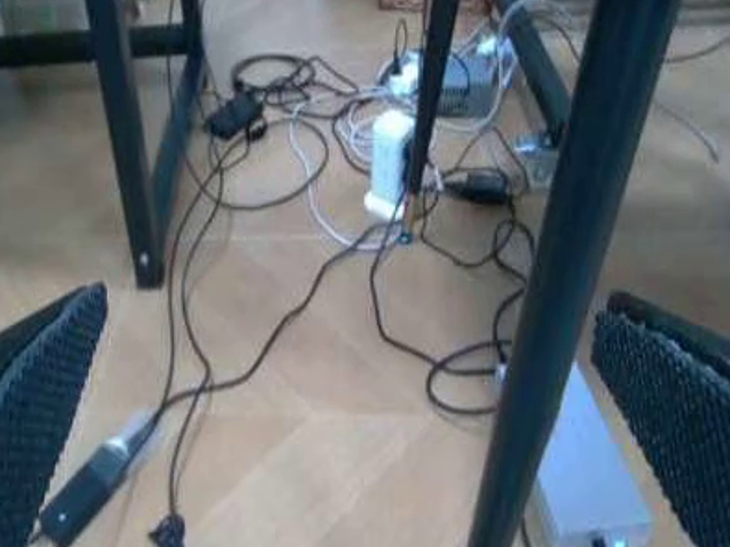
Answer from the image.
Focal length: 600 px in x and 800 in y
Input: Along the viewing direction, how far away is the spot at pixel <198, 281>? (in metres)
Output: 1.2 m
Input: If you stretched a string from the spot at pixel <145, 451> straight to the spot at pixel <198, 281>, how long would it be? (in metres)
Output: 0.3 m
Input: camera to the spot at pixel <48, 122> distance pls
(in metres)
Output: 1.6 m
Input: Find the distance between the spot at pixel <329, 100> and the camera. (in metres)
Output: 1.7 m
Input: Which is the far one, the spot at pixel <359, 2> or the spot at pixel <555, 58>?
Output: the spot at pixel <359, 2>
